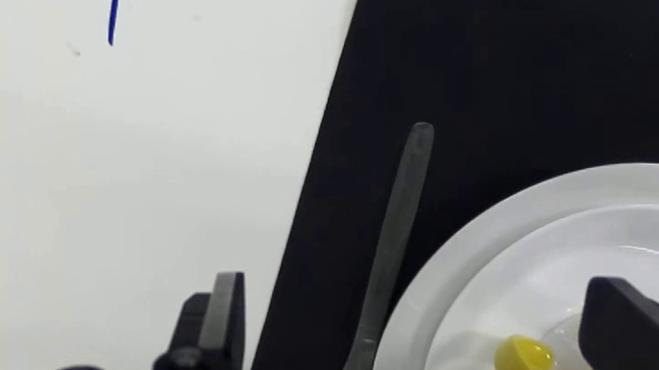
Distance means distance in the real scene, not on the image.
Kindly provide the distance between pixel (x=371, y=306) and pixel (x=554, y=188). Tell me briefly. Roughly 10.9 cm in a straight line.
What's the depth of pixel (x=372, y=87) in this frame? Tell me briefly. Estimated at 29.9 cm.
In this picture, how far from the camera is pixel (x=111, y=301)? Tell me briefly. Roughly 32.0 cm from the viewpoint.
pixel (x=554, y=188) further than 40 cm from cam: no
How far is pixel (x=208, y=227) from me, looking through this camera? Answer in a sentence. I'd say 31.2 cm.
